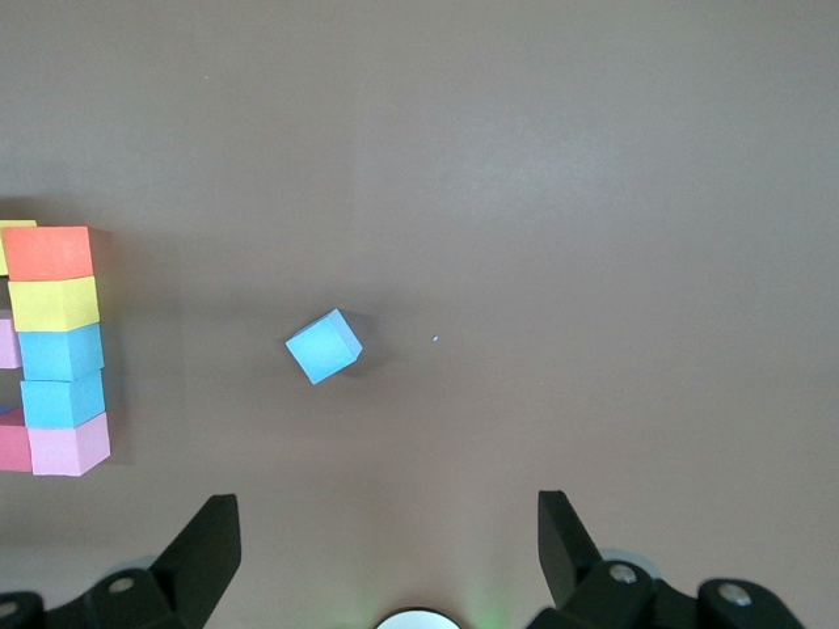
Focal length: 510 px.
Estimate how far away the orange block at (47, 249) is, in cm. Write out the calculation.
Physical size ≈ 6.0 cm
Opposite edges: (47, 227), (47, 279)
Size in the image = 279 - 227 = 52 px
Distance = focal length * physical size / size in the image = 510 * 6.0 / 52 = 58.8 cm
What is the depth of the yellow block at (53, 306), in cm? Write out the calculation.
Physical size ≈ 5.7 cm
Opposite edges: (52, 282), (55, 330)
Size in the image = sqrt((55 - 52)^2 + (330 - 282)^2) = 48 px
Distance = focal length * physical size / size in the image = 510 * 5.7 / 48 = 60.6 cm
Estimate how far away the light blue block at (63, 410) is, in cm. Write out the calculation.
Physical size ≈ 5.7 cm
Opposite edges: (60, 382), (66, 428)
Size in the image = sqrt((66 - 60)^2 + (428 - 382)^2) = 46 px
Distance = focal length * physical size / size in the image = 510 * 5.7 / 46 = 63.2 cm
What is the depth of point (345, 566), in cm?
70.4
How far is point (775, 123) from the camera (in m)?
0.581
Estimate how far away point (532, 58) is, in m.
0.576
